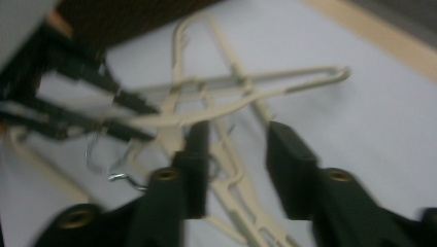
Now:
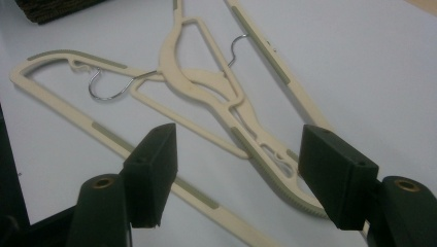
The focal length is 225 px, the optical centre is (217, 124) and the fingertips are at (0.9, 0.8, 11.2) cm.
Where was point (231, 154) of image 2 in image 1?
[230, 240]
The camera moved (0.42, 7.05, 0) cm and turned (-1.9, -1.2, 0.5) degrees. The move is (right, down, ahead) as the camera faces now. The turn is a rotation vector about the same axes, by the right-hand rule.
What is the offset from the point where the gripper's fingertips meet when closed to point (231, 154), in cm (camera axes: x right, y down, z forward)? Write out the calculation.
Same point in image 1: (230, 240)
Lens distortion: small
Without the rotation = (230, 240) rotated by (1.9, 1.2, -0.5) degrees = (235, 231)
Shift in y = 231 - 154 = 77 px
Pixels from centre = 231 - 124 = 107 px
Depth = (focal length * move down - pixels from centre * move ahead) / shift = (225 * 7.05 - 107 * 0) / 77 = (1586.25 - 0) / 77 = 1586.25 / 77 = 20.6 cm
Right of the camera = (x - centre x) * depth / focal length = (231 - 217) * 20.6 / 225 = 1.3 cm
Down from the camera = (y - centre y) * depth / focal length = (154 - 124) * 20.6 / 225 = 2.7 cm
Offset = (right, down, depth) - fingertips = (1.3, 2.7, 20.6) - (0.9, 0.8, 11.2) = (0.4, 1.9, 9.4) cm
If I closed now, would that point be between the fingertips? no
